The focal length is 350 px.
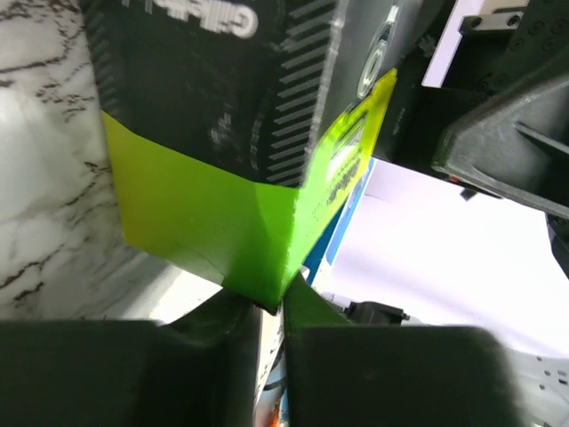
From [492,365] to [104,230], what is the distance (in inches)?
3.82

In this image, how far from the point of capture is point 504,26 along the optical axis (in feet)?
0.607

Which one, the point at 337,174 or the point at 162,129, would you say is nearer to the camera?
the point at 162,129

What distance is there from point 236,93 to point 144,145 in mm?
29

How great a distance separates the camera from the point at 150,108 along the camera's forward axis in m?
0.073

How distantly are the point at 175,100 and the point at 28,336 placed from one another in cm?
5.0

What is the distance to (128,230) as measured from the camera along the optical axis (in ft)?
0.335

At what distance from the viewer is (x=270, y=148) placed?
6.8 cm

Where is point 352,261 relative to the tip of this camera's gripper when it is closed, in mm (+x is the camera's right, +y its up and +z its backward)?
(158, -81, -656)

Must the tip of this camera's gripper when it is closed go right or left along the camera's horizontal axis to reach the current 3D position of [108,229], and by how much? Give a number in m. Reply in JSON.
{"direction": "left", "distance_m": 0.045}

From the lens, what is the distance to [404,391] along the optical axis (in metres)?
0.030

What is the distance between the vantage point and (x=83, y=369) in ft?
0.104

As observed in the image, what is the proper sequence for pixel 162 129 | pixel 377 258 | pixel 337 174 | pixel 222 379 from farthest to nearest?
pixel 377 258
pixel 337 174
pixel 162 129
pixel 222 379

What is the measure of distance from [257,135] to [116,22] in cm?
3.4

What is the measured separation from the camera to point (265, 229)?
0.080m

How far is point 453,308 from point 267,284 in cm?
79.5

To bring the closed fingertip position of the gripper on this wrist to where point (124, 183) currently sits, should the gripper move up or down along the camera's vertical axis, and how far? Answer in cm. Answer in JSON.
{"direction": "up", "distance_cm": 2.8}

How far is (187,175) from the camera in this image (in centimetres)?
8.0

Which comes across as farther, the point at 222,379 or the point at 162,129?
the point at 162,129

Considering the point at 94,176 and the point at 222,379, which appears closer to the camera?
the point at 222,379

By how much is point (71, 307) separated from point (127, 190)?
0.038 m

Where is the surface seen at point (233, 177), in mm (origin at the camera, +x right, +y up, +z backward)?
(-12, 9, -75)

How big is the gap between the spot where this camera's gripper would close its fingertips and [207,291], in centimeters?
5.5

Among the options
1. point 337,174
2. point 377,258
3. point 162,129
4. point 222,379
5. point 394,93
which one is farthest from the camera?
point 377,258

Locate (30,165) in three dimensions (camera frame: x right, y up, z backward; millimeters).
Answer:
(-53, 11, -71)

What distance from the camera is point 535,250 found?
0.643m

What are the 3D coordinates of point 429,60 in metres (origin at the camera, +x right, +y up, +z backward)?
(0.083, 0.092, -0.201)
